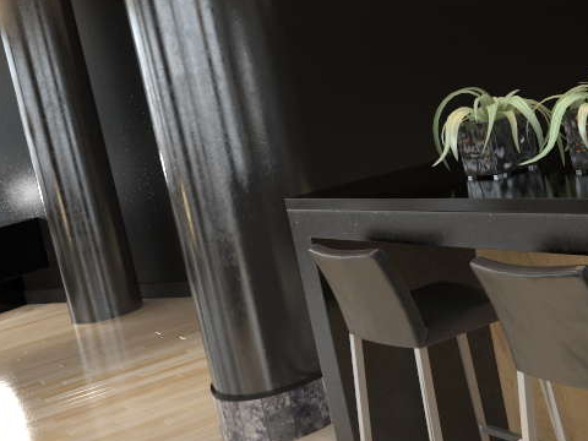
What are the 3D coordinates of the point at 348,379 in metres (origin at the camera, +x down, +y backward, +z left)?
(0.49, -3.33, -0.17)

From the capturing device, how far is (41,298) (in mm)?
9711

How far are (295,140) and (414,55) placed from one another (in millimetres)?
4857

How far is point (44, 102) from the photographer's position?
8023 millimetres

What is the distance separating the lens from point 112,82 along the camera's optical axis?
333 inches

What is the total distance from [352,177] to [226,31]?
15.5 ft

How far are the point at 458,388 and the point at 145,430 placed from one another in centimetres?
201

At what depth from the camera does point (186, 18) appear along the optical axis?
423cm

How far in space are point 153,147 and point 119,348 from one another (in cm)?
188

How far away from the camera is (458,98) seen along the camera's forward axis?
30.8 ft

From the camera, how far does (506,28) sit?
9.60 m

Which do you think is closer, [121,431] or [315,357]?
[315,357]

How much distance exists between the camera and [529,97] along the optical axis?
973 cm

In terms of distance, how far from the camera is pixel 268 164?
14.4 ft

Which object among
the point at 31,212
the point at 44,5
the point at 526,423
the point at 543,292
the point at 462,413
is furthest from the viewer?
the point at 31,212

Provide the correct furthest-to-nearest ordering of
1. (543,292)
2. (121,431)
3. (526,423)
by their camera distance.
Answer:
(121,431), (526,423), (543,292)

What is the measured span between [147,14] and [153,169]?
4.18m

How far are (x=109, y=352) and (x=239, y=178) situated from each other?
303 cm

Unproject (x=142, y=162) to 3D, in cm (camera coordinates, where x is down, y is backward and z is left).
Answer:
(-45, -846, 116)

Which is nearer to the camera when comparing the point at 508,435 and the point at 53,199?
the point at 508,435

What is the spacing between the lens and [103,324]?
8072mm

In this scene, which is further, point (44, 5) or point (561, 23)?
point (561, 23)

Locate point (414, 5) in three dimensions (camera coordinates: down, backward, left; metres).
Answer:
(-1.83, -9.18, -1.03)
